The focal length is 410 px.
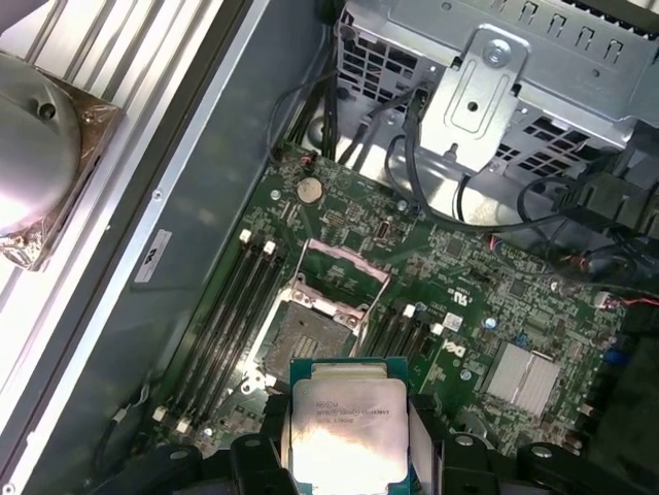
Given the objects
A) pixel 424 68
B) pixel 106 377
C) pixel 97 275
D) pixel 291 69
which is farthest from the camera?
pixel 291 69

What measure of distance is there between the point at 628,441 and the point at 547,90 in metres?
0.231

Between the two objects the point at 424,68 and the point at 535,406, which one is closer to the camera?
the point at 424,68

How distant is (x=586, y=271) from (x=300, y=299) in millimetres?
222

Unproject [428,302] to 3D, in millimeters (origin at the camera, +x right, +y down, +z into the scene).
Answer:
(79, 39, 319)

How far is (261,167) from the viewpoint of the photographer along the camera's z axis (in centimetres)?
32.1

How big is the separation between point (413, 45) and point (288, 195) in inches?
5.50

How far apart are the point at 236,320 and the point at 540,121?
253 mm

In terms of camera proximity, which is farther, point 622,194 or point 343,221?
point 343,221

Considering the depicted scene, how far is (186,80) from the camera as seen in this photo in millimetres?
178

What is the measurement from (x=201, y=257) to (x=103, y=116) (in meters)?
0.169

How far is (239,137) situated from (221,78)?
2.49 inches

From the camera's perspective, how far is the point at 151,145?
17.7 cm

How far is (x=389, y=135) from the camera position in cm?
34.3

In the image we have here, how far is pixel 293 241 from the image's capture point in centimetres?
32.4

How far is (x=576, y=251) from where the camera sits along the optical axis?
316 mm

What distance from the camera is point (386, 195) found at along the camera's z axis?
1.066ft

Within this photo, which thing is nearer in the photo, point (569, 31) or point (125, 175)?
point (569, 31)

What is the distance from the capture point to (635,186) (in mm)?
247

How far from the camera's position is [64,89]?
1.149 feet

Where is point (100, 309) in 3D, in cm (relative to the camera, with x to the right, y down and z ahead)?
(-9.7, 2.5, 17.3)

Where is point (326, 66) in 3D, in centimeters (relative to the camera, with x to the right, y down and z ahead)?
(0.0, -15.0, 32.9)

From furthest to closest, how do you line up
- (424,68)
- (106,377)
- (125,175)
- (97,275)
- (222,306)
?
(125,175) > (222,306) > (424,68) > (106,377) > (97,275)
